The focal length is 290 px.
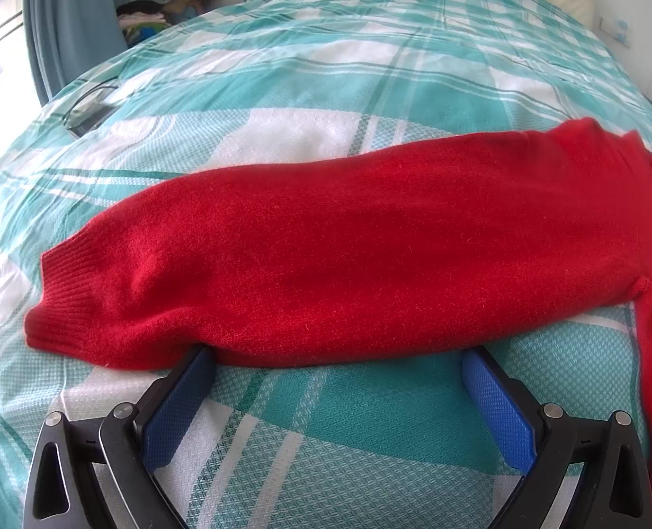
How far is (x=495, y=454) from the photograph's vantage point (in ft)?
0.212

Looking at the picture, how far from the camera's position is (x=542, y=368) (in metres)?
0.077

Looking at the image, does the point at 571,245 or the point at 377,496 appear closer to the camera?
the point at 377,496

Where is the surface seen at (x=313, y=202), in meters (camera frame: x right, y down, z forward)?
(-0.005, -0.025, 0.118)

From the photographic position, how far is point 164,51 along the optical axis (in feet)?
1.237

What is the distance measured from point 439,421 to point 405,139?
137 mm

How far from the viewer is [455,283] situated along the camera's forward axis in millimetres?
98

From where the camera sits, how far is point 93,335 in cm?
9.2

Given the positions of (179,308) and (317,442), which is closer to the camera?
(317,442)

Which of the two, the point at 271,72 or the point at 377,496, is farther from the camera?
the point at 271,72

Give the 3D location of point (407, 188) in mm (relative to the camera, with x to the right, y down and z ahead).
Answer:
(36, -33, 122)

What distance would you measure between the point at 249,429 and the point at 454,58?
33.5 cm

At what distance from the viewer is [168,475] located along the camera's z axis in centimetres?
6.6

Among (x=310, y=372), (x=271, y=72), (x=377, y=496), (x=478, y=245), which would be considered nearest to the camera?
(x=377, y=496)

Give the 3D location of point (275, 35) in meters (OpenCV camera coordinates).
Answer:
(-0.074, -0.317, 0.309)

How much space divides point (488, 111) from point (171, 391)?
231mm

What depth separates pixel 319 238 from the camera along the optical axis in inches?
4.26

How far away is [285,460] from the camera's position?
0.071 m

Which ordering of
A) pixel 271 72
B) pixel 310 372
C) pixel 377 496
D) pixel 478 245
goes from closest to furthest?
pixel 377 496
pixel 310 372
pixel 478 245
pixel 271 72

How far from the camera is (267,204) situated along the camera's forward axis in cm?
11.8

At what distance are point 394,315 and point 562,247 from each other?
3.59 inches

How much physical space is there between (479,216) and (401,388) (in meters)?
0.080

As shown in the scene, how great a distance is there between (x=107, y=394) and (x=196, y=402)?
0.045 metres
